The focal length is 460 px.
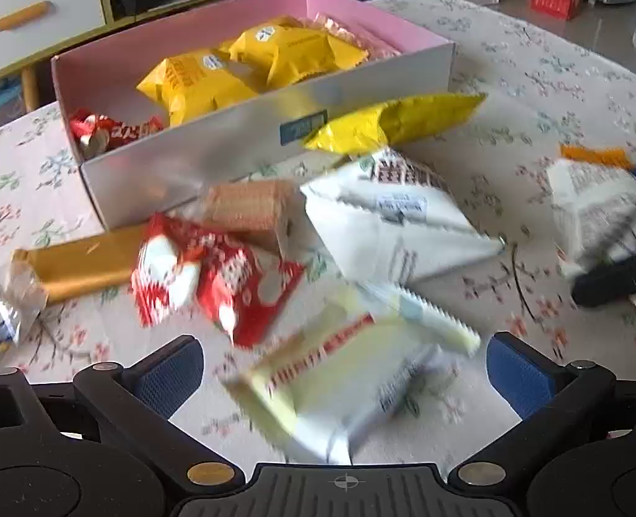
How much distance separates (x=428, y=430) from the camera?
0.159 meters

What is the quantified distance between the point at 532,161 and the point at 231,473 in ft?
0.855

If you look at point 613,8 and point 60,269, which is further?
point 613,8

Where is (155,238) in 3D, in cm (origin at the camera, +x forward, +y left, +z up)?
(18.4, 6.8, 0.8)

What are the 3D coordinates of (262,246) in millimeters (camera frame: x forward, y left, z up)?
(208, 25, 5)

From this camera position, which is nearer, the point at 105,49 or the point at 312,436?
the point at 312,436

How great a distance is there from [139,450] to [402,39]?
0.333 meters

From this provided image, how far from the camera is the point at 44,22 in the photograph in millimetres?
748

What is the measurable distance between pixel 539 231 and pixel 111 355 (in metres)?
0.214

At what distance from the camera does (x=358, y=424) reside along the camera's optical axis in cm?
14.1

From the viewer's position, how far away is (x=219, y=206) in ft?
0.708

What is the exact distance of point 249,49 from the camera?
0.991ft

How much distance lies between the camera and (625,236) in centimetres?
15.5

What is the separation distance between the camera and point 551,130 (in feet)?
0.935

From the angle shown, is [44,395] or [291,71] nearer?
[44,395]

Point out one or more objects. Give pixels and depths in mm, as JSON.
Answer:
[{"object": "red bag", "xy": [218, 283], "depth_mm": 185}, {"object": "gold bar", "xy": [88, 261], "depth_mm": 210}, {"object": "pale yellow pack", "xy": [348, 382], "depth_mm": 154}, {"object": "pink box", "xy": [261, 137], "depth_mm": 248}, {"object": "table", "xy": [565, 91], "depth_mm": 329}]

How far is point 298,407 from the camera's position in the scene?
0.482 feet

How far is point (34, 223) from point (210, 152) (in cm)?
12.4
